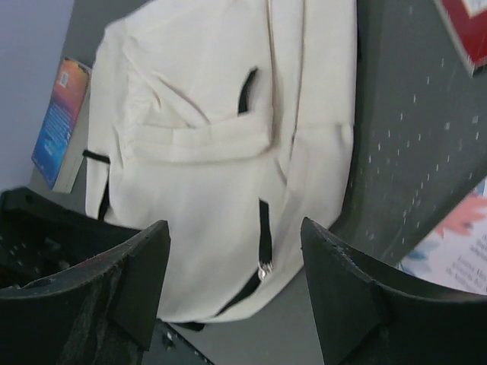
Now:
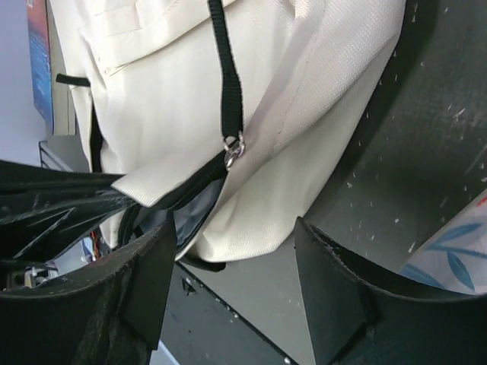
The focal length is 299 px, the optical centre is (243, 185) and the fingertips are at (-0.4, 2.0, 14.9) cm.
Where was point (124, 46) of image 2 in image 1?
[153, 149]
